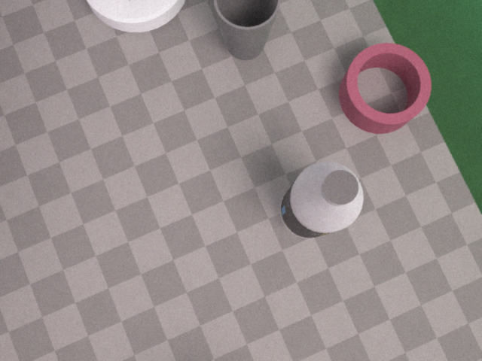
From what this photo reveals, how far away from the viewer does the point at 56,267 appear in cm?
63.0

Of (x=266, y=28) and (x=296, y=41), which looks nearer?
(x=266, y=28)

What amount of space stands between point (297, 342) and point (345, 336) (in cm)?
5.7

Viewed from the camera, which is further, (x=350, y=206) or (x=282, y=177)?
(x=282, y=177)

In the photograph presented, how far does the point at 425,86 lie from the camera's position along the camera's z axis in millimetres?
620

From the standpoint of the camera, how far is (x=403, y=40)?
104.6 cm

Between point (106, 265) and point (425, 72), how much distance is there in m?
0.452

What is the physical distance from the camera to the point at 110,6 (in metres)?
0.646

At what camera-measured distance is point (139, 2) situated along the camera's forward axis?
64.7 cm

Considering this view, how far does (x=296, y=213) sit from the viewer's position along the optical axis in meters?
0.503

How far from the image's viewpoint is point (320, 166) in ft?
1.623

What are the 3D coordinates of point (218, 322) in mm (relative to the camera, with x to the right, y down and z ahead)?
(-28, 170, 622)

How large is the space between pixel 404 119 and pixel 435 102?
1.507 ft

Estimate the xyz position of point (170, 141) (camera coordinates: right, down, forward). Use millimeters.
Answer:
(-89, -49, 656)

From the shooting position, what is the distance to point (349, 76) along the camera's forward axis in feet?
2.038

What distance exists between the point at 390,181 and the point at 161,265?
0.995ft

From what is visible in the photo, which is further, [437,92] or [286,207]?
[437,92]
